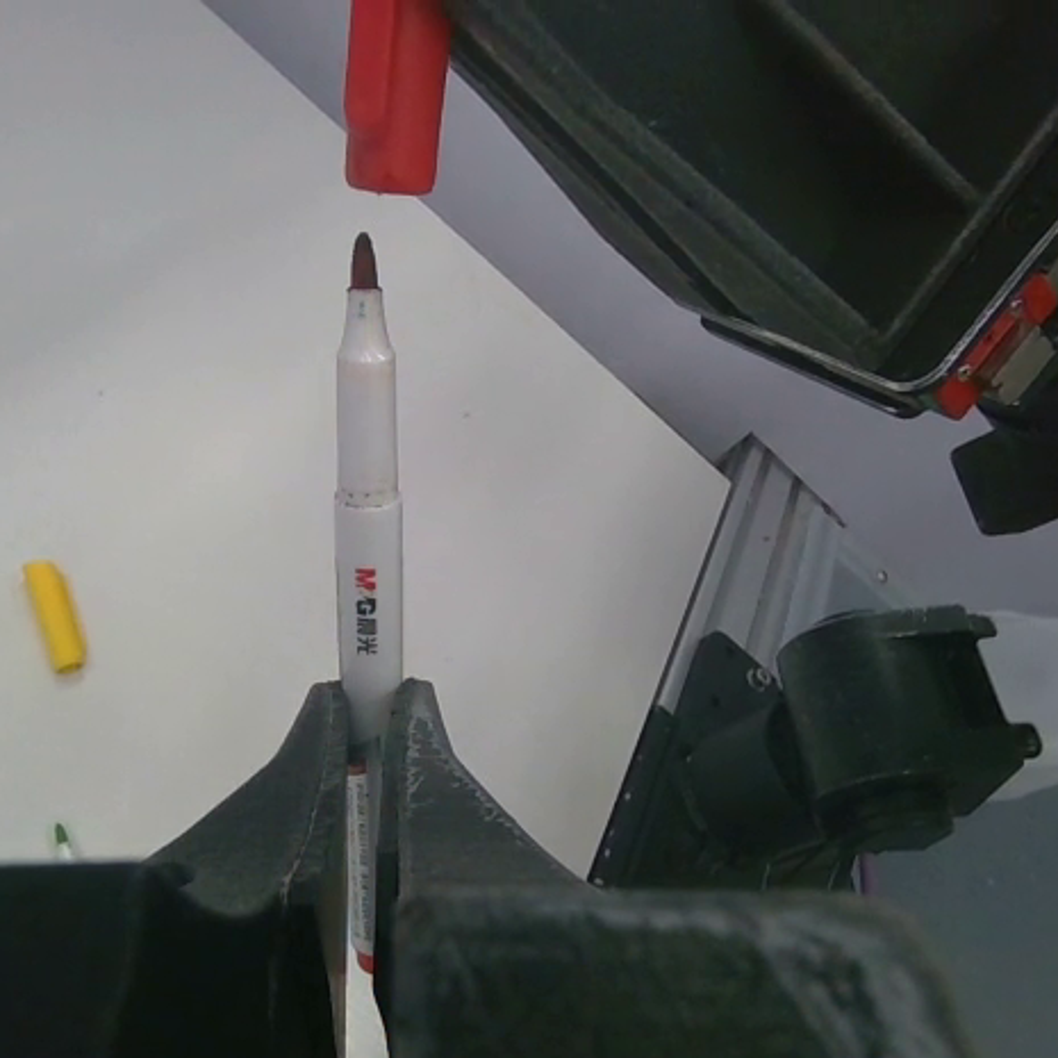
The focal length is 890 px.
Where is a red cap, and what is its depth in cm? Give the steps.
Position in the image: (397, 35)
Edges: (347, 92), (442, 99)
Size in the image = sqrt((442 - 347)^2 + (99 - 92)^2) = 95 px
Real size: about 1.1 cm
Distance = focal length * real size / size in the image = 890 * 1.1 / 95 = 10.3 cm
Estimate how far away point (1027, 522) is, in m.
0.22
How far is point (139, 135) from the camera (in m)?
0.47
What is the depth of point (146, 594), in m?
0.35
